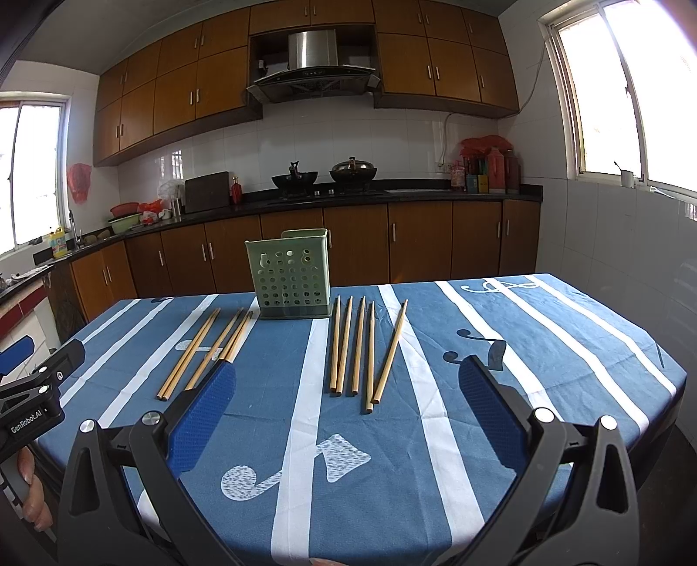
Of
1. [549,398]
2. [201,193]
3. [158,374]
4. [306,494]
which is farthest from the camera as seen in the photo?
[201,193]

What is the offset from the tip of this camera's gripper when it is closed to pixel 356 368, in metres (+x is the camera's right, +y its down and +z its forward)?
(0.009, 0.068, 0.187)

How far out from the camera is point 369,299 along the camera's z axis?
519 millimetres

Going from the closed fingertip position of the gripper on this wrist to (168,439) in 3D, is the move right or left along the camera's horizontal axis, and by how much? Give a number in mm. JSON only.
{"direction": "left", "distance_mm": 55}

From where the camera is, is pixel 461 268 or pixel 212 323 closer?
pixel 212 323

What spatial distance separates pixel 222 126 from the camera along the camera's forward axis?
171.8cm

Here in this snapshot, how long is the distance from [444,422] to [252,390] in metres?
0.219

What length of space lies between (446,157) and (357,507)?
7.519ft

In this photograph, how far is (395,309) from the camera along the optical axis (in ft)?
1.556

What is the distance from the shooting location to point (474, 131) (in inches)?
72.95

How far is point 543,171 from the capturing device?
4.650ft

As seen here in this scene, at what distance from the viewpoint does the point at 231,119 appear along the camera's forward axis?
1.617 m

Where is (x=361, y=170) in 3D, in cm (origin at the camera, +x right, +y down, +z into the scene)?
(8.2, -71.5, 160.6)

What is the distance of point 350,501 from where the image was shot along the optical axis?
6.30 inches

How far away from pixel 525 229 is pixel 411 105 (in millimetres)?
1241

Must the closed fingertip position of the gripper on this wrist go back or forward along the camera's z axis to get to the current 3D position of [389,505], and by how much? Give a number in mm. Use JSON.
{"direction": "forward", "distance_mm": 24}

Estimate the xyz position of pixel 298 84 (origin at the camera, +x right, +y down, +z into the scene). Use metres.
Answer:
(-0.337, -1.330, 1.422)

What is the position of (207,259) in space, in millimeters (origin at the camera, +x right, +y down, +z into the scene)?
(-907, -148, 1558)

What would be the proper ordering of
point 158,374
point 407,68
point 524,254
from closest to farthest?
point 158,374, point 407,68, point 524,254

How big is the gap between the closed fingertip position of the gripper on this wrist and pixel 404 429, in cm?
15.4

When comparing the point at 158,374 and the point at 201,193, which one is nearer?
the point at 158,374

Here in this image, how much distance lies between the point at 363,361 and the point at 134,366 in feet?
1.179

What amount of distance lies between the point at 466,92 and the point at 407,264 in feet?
4.441

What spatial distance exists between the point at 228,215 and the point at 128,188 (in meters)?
1.564

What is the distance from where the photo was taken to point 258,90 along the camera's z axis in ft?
4.641

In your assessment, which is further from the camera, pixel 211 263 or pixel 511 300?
pixel 211 263

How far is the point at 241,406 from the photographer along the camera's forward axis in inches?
10.30
